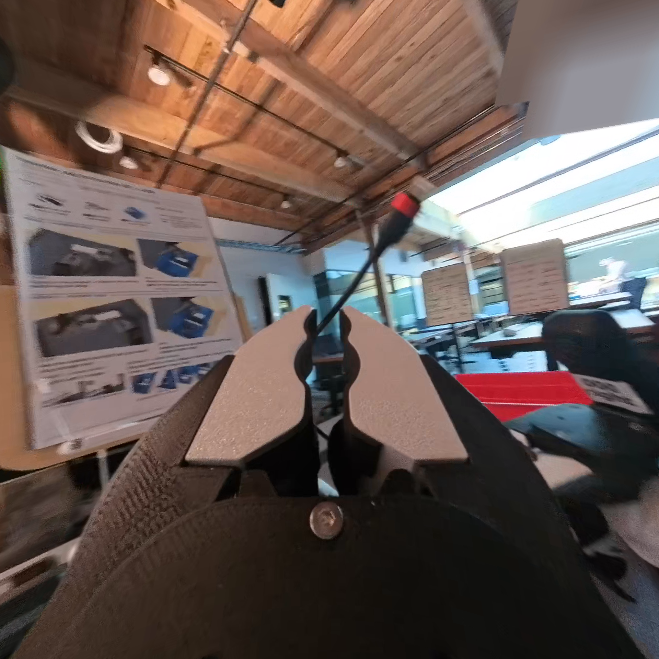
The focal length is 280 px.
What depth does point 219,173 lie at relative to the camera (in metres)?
3.840

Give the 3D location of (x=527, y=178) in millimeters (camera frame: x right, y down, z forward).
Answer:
(3332, -2546, 4655)

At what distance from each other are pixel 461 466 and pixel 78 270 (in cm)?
53.9

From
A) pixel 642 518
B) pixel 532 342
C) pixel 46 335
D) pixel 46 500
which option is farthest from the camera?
pixel 46 500

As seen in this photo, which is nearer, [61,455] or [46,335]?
[61,455]

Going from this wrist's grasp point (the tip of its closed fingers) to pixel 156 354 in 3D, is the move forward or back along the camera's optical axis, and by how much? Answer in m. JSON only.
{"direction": "forward", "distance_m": 0.280}

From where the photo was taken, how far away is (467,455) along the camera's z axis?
64 millimetres

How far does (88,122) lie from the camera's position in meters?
2.361

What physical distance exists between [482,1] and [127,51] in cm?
274.8

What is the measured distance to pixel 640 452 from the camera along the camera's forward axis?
16.8 centimetres

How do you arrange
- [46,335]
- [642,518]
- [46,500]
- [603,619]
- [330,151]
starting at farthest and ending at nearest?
[330,151] > [46,500] > [46,335] > [642,518] > [603,619]

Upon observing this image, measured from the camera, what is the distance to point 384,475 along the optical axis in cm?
6.9

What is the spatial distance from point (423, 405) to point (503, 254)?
1527 millimetres

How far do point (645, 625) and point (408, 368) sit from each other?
291 mm

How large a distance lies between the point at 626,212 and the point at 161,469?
663.5 cm

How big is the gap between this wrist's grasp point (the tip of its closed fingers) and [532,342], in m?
1.756

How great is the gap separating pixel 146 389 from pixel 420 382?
43.5 centimetres

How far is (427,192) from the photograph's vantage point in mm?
4390

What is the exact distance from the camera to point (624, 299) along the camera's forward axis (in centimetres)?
215.8

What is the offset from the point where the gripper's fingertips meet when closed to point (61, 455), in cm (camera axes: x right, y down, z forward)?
(-31.8, 15.9, 18.5)

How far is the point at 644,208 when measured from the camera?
4.220 metres

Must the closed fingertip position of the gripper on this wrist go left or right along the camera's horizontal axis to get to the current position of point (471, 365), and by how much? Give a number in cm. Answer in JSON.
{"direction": "right", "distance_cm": 143.5}

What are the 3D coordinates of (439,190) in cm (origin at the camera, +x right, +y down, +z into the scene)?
(167.1, -210.9, 420.0)

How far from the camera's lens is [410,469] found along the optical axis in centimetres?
6.2

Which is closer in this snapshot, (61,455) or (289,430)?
(289,430)

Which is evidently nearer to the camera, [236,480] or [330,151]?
[236,480]

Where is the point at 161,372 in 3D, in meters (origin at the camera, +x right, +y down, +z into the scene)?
(-0.255, 0.065, 0.419)
